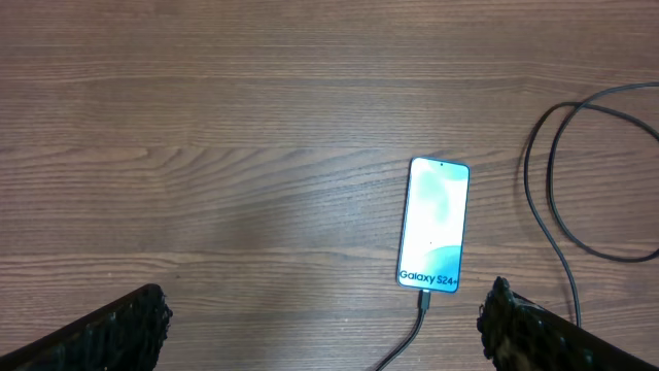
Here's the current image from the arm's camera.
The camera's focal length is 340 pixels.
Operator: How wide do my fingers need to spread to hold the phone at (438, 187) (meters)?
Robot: Approximately 0.076 m.
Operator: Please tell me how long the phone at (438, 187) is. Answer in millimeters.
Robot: 158 mm end to end.
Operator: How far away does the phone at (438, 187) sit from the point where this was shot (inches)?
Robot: Somewhere near 16.2 in.
